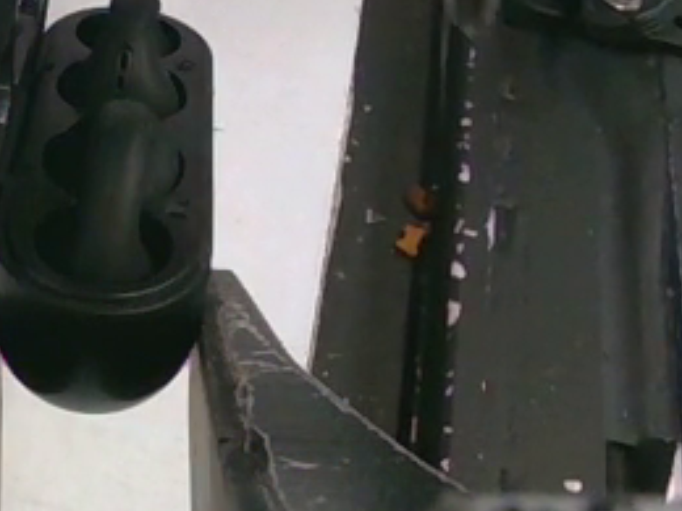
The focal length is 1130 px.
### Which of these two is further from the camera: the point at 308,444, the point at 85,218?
The point at 85,218.

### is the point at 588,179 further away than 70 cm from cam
No.

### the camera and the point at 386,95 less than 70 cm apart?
Yes.

